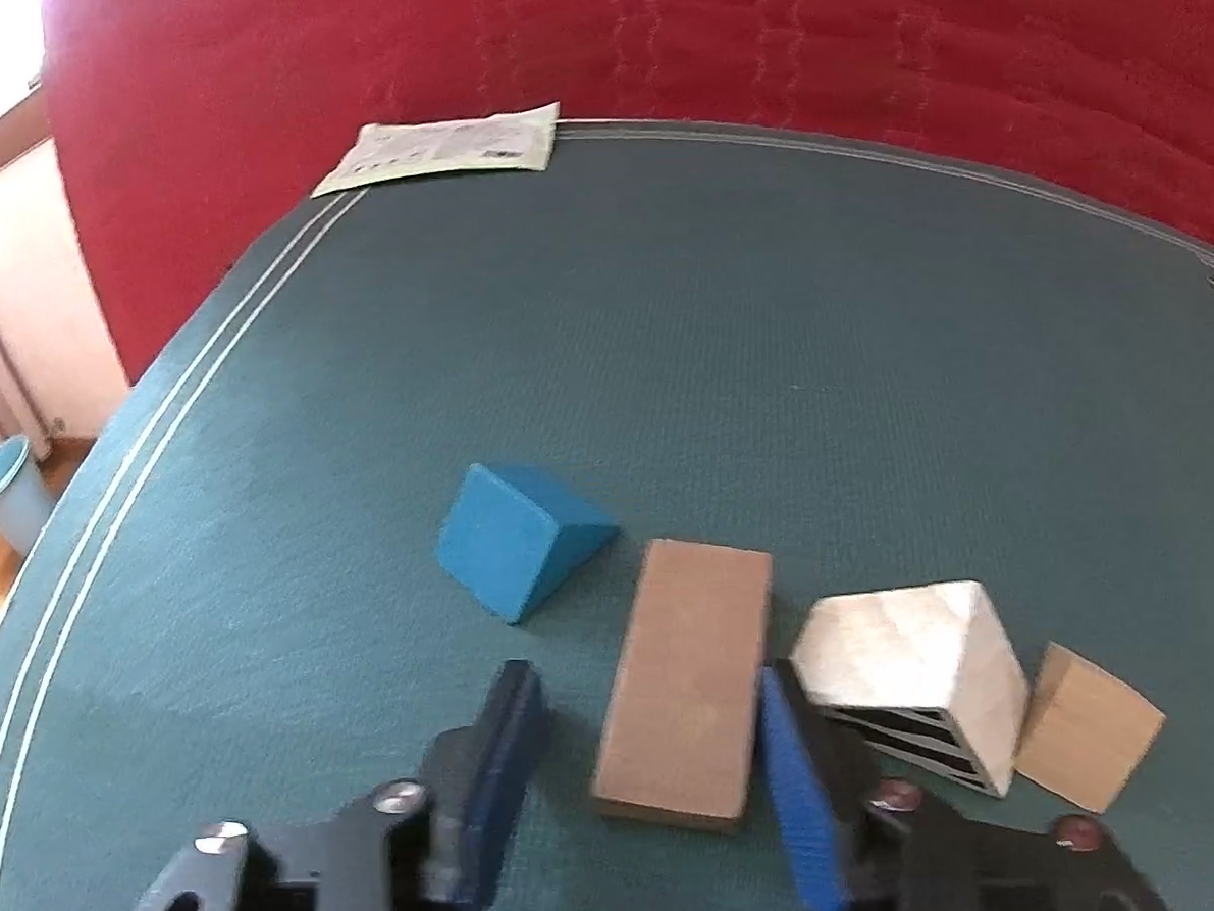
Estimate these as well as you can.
narrower than 2 in, the brown block located at (676, 747)? (Y/N) -> Y
Please tell me whether the paper sheet located at (386, 152) or the brown block located at (676, 747) is farther from the camera. -> paper sheet
